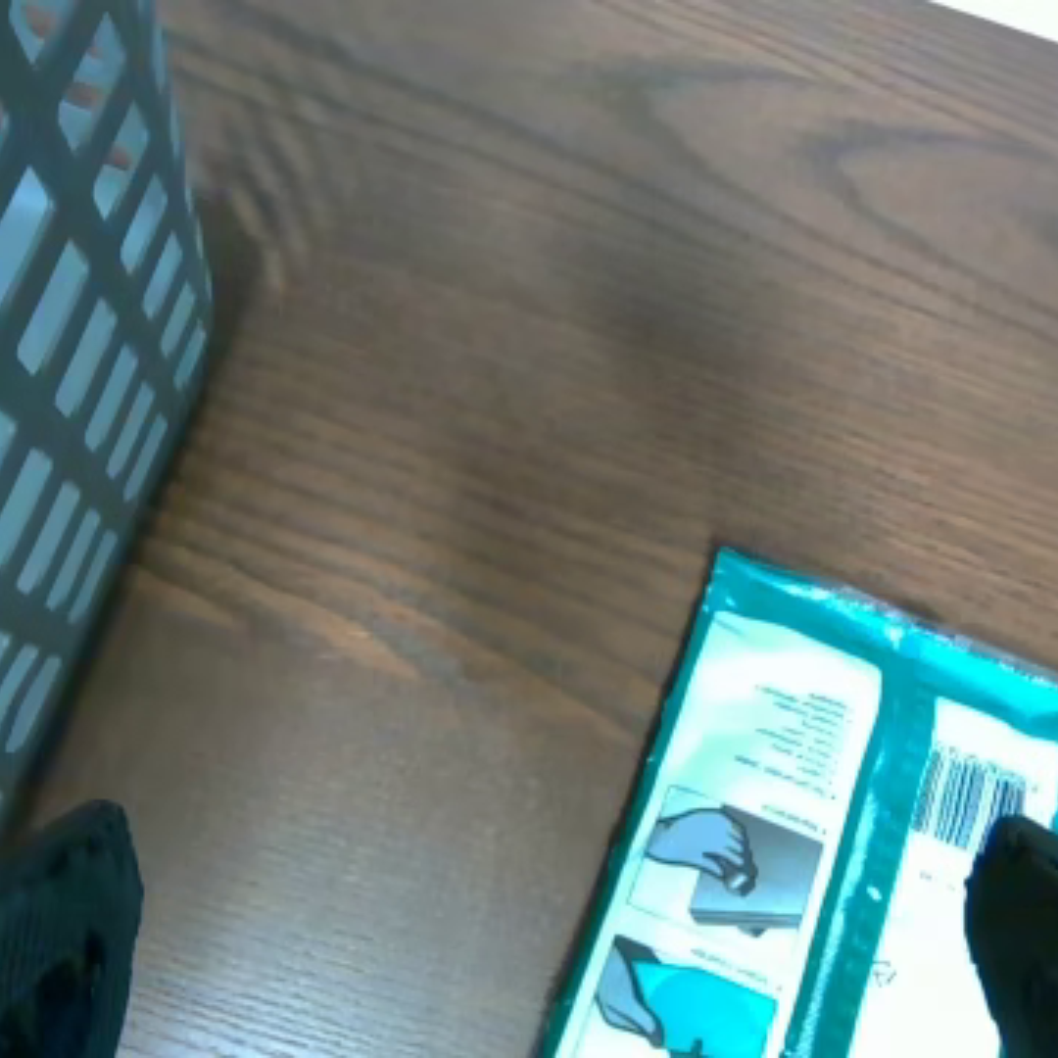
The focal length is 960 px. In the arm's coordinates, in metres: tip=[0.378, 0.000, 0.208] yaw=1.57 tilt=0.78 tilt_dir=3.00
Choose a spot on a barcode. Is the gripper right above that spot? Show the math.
Barcode: pixel (968, 789)
Where the gripper would land: (465, 850)
Gap right in the image ~ 0.160 m
Gap up in the image ~ 0.019 m
Image right, in the arm's axes = (cos(yaw), sin(yaw)) = (cos(1.57), sin(1.57)) = (0.001, 1.000)
Image up, in the arm's axes = (-sin(yaw), cos(yaw)) = (-1.000, 0.001)
Move = gap right * image right + gap up * image up = 0.160 * (0.001, 1.000) + 0.019 * (-1.000, 0.001) = (-0.019, 0.160) m
Goal = tip + move = (0.378, 0.000) + (-0.019, 0.160) = (0.359, 0.160) m
Distance to move = sqrt((-0.019)**2 + 0.160**2) = 0.161 m
Lined up (within 0.02 m)? 0.161 >= 0.02, so no
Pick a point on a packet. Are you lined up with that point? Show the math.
Packet: pixel (865, 733)
Where the gripper would land: (465, 850)
Gap right in the image ~ 0.126 m
Gap up in the image ~ 0.037 m
Image right, in the arm's axes = (cos(yaw), sin(yaw)) = (cos(1.57), sin(1.57)) = (0.001, 1.000)
Image up, in the arm's axes = (-sin(yaw), cos(yaw)) = (-1.000, 0.001)
Move = gap right * image right + gap up * image up = 0.126 * (0.001, 1.000) + 0.037 * (-1.000, 0.001) = (-0.037, 0.126) m
Goal = tip + move = (0.378, 0.000) + (-0.037, 0.126) = (0.341, 0.126) m
Distance to move = sqrt((-0.037)**2 + 0.126**2) = 0.131 m
Lined up (within 0.02 m)? 0.131 >= 0.02, so no
